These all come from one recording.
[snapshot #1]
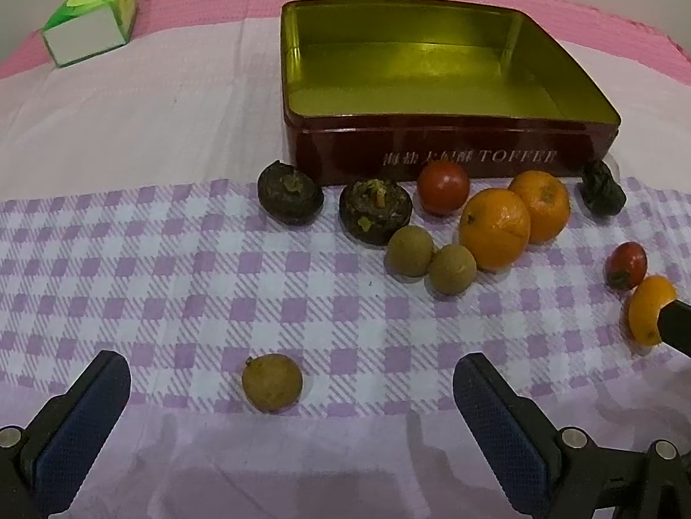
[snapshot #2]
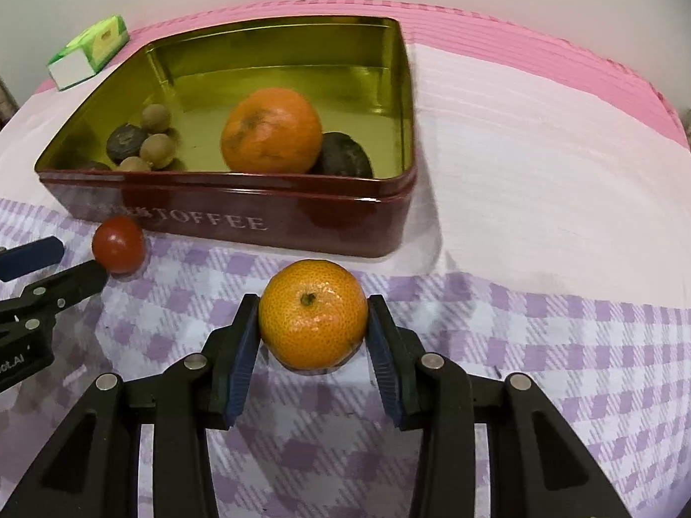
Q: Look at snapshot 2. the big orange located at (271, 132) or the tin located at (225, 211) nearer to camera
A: big orange
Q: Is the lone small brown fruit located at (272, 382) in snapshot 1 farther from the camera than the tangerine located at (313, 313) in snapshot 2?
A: Yep.
